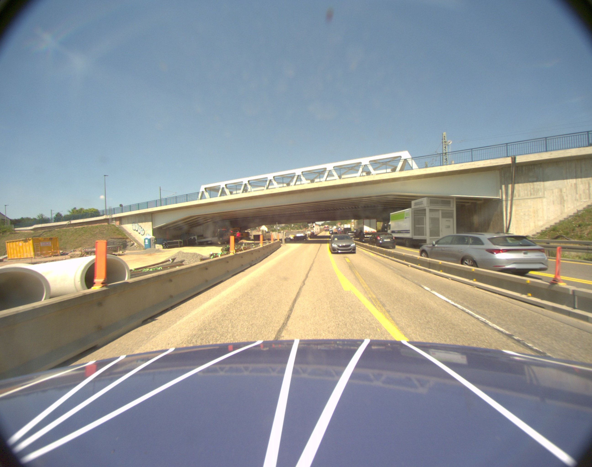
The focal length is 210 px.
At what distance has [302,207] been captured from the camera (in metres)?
32.6

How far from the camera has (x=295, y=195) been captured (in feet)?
90.9

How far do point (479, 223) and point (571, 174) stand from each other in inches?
279

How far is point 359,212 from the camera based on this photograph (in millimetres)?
54359

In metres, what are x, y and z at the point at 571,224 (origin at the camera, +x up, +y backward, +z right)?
(0.80, -15.26, 20.15)

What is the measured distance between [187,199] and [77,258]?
584 inches

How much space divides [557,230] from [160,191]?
244 ft

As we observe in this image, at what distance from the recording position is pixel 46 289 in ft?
14.5

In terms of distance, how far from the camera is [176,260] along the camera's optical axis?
50.3ft

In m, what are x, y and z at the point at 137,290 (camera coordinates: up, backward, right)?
(-0.95, -3.62, -2.78)

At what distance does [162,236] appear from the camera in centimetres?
4016

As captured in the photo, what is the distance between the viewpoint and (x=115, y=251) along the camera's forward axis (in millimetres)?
24352

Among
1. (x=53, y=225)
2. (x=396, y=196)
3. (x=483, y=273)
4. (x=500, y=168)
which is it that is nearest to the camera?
(x=483, y=273)

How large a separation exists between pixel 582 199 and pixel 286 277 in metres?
26.2

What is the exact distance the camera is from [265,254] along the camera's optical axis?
13.8m

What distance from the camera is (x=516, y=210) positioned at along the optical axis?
743 inches

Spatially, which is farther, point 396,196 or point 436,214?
point 396,196

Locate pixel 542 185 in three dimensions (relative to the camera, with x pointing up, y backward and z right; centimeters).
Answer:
(439, -1817, 2140)

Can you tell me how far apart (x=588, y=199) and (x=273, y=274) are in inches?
1055

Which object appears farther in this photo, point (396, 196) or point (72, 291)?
point (396, 196)

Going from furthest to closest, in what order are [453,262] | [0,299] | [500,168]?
[500,168] → [453,262] → [0,299]

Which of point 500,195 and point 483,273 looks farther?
point 500,195

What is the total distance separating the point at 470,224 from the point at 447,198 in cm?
426
